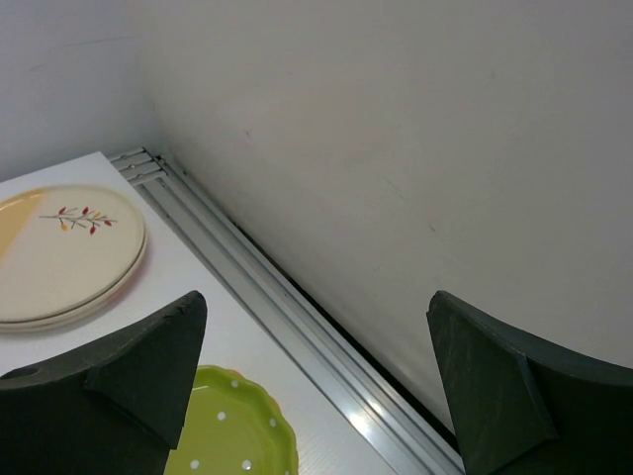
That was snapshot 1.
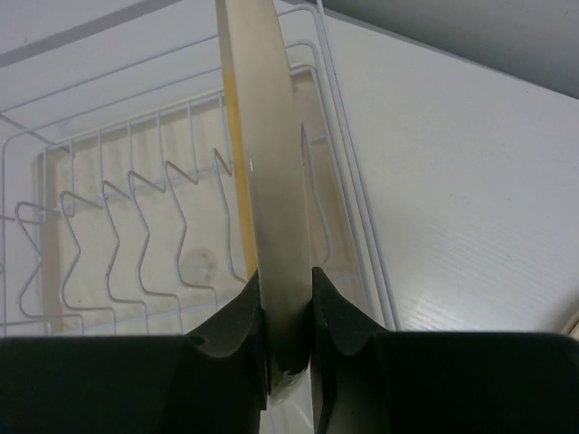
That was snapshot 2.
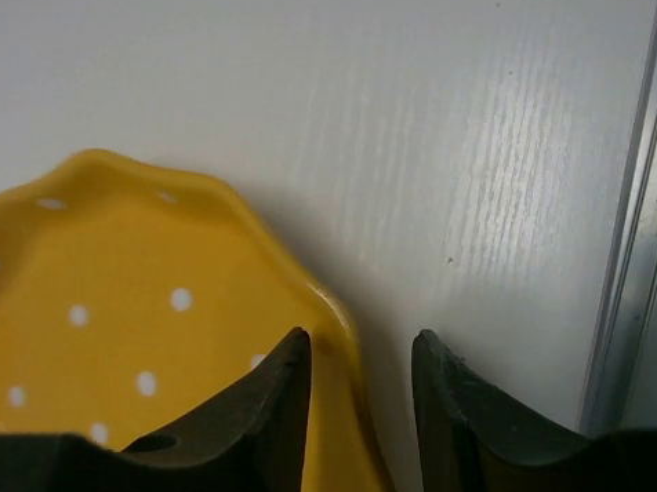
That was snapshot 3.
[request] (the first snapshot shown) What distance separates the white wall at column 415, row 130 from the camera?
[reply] Roughly 0.290m.
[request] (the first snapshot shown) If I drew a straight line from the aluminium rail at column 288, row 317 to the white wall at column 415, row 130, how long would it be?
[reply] Roughly 0.266m.
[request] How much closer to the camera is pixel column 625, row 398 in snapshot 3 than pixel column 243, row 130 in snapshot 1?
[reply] 0.332m.
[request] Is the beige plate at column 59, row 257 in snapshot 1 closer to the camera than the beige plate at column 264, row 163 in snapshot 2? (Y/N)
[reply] N.
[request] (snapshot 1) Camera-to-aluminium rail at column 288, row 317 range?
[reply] Roughly 0.460m.
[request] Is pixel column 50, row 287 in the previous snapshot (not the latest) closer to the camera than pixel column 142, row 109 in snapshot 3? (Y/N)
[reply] N.
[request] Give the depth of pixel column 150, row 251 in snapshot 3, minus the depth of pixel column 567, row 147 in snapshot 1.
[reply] -0.038m.
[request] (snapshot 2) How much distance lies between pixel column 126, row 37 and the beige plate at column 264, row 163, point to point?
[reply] Roughly 0.399m.
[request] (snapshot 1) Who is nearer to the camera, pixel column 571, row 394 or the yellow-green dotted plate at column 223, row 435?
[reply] Pixel column 571, row 394.
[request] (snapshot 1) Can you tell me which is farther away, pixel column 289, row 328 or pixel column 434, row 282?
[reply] Pixel column 289, row 328.
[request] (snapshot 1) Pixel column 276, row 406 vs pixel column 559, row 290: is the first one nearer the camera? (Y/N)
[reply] N.
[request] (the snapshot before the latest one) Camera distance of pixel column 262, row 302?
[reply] Roughly 0.099m.
